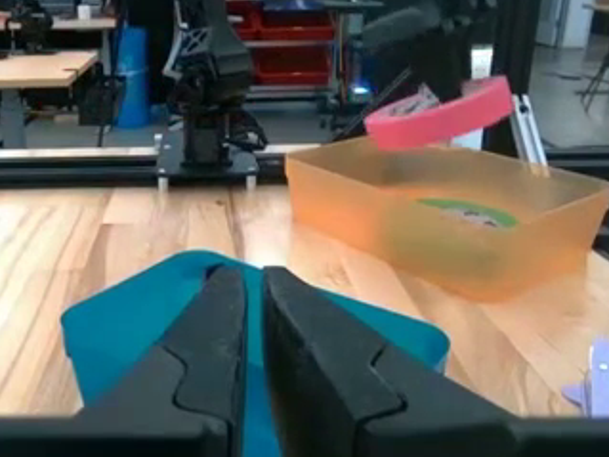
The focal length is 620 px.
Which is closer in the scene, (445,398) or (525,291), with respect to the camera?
(445,398)

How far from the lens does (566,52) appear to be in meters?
4.464

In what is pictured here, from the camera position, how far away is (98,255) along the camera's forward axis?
0.557 m

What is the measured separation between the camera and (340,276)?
0.551 metres

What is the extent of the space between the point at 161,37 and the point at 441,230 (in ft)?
12.088

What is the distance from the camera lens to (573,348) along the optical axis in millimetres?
468

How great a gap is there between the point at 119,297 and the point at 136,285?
0.016m

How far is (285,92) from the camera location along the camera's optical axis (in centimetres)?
428.3

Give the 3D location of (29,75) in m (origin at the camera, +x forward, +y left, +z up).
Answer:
(1.876, 0.895, 0.497)

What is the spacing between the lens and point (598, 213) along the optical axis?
58.4 centimetres

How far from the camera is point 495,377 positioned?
42.8 cm

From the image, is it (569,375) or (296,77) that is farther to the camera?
(296,77)

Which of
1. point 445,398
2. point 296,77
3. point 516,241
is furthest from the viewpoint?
point 296,77

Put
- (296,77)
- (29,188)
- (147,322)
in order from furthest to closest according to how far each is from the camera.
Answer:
(296,77) → (29,188) → (147,322)

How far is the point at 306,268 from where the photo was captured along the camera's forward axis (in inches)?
22.00

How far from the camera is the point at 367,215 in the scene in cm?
58.0

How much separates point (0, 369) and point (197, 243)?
240 millimetres

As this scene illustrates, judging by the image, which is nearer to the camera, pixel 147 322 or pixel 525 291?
pixel 147 322

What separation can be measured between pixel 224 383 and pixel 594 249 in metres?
0.626

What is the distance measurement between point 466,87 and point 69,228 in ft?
1.323

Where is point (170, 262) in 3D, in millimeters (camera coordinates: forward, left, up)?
(403, 89, -23)

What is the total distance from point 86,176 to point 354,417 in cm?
73.2

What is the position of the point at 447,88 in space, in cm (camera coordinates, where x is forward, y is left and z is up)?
(55.2, -11.9, 12.0)
